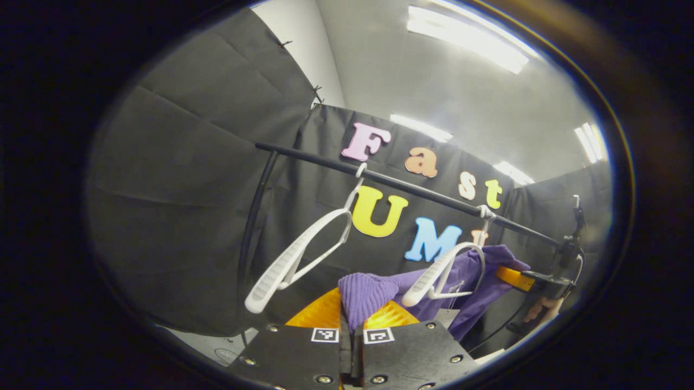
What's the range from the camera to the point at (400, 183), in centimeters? 31
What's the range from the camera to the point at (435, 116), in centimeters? 259
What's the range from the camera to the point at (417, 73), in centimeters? 171
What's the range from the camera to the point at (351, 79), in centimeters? 229
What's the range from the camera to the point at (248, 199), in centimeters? 87
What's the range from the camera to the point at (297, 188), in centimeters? 104
